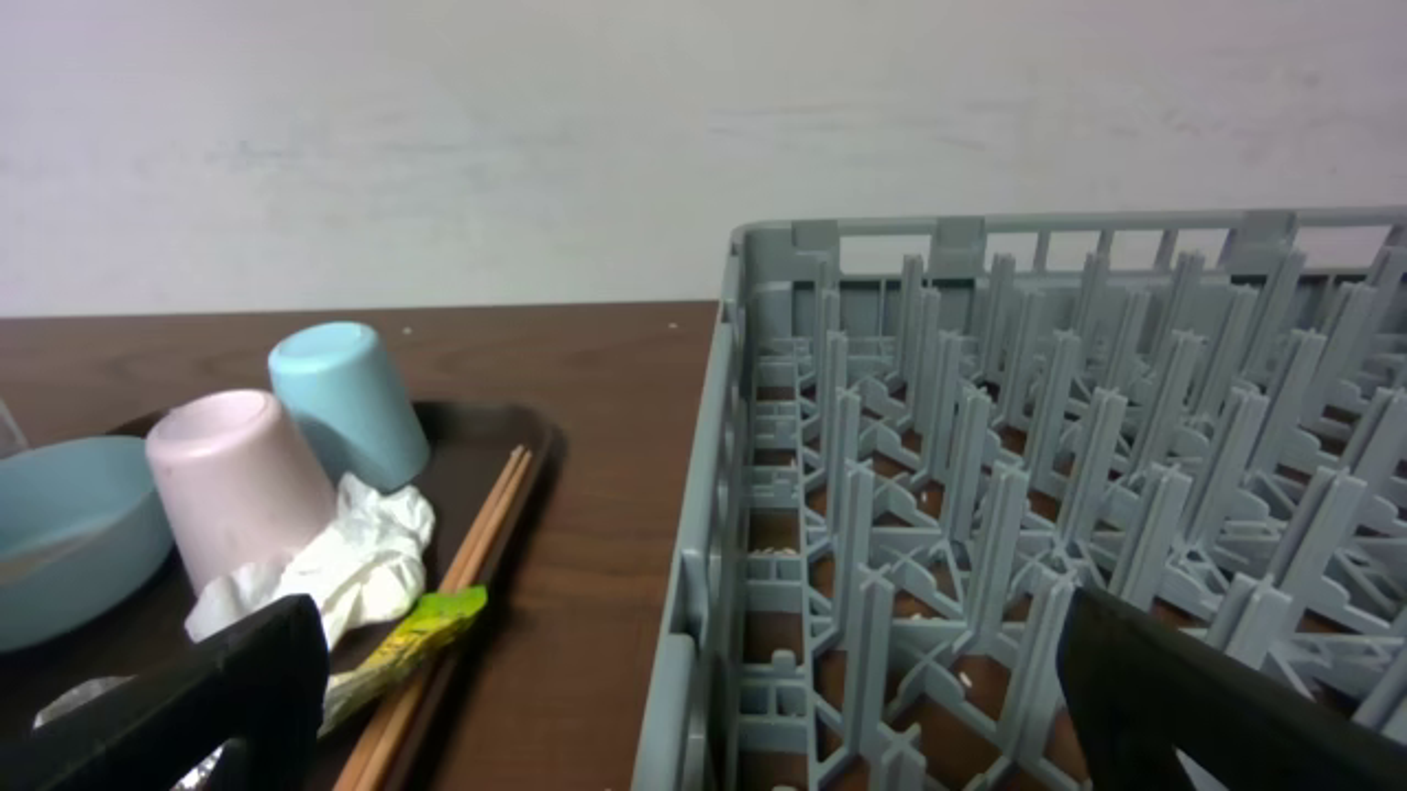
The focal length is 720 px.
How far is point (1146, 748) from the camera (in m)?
0.079
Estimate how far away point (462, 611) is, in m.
0.283
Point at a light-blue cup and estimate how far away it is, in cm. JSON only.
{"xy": [335, 376], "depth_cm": 36.7}
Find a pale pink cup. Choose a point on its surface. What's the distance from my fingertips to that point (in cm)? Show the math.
Where the fingertips would meet: at (695, 654), depth: about 9.5 cm
Pale pink cup: at (242, 482), depth: about 30.7 cm
Ahead = object depth - fingertip depth = 30.7 - 9.5 = 21.2 cm
Right of the fingertips: about -19.7 cm
Down from the fingertips: about 0.4 cm
Total distance = sqrt(ahead^2 + right^2 + down^2) = sqrt(21.2^2 + (-19.7)^2 + 0.4^2) = 28.9 cm
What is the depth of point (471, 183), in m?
0.582
